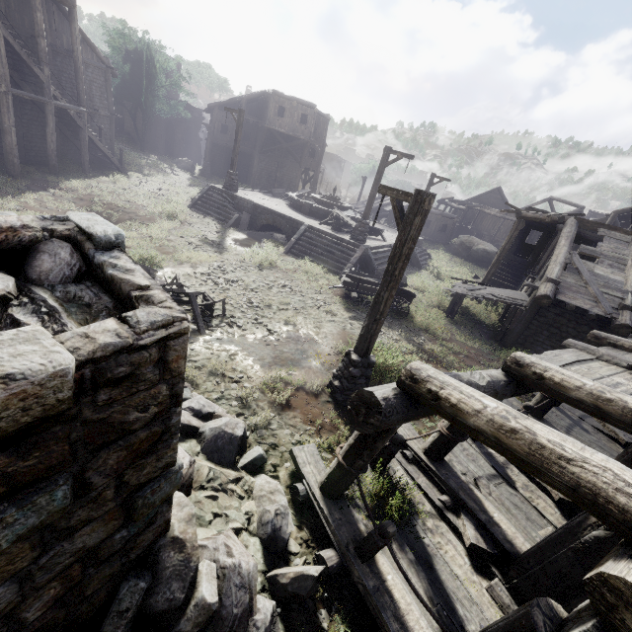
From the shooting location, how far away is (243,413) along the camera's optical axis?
250 inches

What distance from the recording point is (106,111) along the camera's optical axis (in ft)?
77.4

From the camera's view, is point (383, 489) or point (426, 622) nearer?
point (426, 622)

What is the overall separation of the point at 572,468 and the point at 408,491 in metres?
3.48

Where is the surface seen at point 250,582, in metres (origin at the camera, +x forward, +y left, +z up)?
(3.35, 0.70, -2.82)

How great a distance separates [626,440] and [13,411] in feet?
39.1

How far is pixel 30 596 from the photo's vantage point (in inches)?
79.6

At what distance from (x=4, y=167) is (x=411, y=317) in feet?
74.3

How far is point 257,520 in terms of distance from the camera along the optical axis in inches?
171

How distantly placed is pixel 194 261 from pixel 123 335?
36.8 ft

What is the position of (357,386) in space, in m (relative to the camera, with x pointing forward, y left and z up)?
(7.23, -0.96, -1.61)

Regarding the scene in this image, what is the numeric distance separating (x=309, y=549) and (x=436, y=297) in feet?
46.3

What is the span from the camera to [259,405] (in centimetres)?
666

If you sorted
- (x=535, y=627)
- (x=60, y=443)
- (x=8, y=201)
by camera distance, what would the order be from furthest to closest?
(x=8, y=201)
(x=535, y=627)
(x=60, y=443)

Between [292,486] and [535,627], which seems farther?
[292,486]

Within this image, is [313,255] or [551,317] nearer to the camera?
[551,317]

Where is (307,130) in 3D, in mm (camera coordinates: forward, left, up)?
(32469, 862, 19025)

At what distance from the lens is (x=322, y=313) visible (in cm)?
1158

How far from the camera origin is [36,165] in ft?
63.7

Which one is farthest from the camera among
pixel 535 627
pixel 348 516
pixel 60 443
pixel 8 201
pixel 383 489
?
pixel 8 201

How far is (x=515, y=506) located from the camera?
226 inches

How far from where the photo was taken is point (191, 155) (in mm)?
43656

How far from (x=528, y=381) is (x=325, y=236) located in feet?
45.0
